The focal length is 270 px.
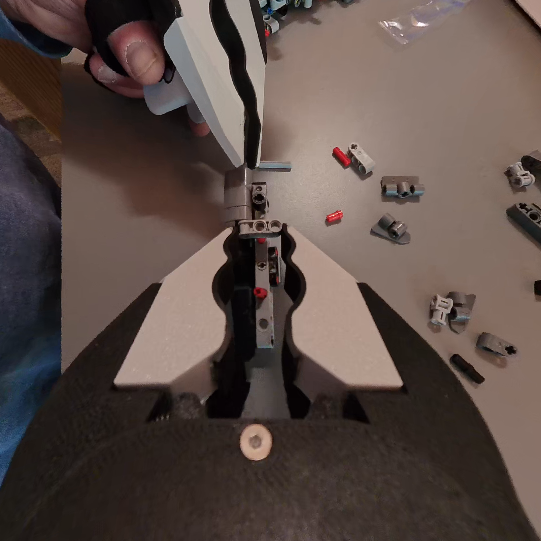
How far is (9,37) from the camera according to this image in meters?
0.160

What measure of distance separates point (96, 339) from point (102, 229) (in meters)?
0.136

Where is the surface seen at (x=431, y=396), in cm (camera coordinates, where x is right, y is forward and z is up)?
(3.6, 6.4, -2.8)

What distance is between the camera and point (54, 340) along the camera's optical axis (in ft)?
0.608

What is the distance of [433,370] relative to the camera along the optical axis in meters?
0.070

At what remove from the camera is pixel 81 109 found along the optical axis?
207 millimetres

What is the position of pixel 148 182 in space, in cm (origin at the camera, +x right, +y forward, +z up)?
(-8.9, 18.9, 6.4)

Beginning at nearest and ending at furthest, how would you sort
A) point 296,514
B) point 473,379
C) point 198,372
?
point 296,514
point 198,372
point 473,379

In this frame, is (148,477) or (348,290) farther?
(348,290)

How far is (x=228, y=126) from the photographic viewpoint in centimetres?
12.9

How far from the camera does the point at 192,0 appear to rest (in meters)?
0.113

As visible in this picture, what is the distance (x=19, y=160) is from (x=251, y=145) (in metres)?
0.171

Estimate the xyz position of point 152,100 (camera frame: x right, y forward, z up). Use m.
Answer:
(-0.069, 0.148, 0.099)

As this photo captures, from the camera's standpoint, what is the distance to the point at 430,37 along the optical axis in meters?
0.216

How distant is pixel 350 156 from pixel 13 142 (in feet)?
0.789

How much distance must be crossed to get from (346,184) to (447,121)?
0.299 ft

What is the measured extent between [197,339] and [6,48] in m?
0.735

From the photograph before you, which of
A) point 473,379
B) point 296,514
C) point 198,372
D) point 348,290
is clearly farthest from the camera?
point 473,379

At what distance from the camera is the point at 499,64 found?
8.15 inches

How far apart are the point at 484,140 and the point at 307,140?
0.400ft

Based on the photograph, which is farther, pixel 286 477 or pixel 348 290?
pixel 348 290

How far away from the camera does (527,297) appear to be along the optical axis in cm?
16.2

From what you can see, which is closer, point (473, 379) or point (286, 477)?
point (286, 477)
